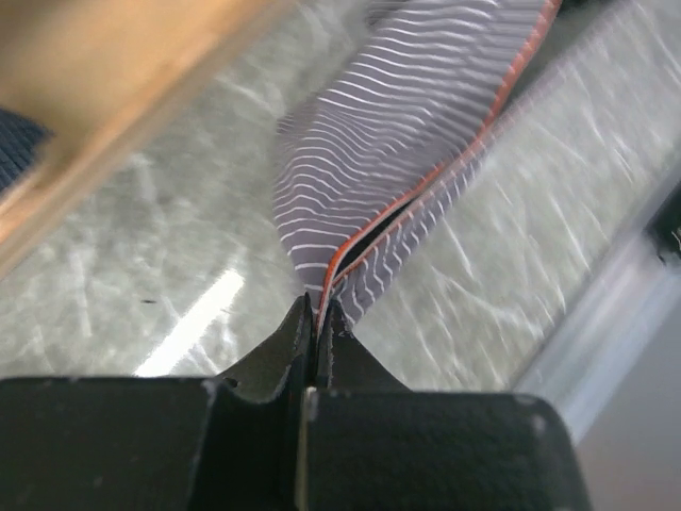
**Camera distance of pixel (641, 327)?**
18.5 inches.

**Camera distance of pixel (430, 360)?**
17.2 inches.

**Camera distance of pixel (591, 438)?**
17.8 inches.

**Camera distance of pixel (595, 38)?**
19.2 inches.

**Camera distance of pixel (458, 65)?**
9.9 inches.

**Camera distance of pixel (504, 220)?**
18.0 inches.

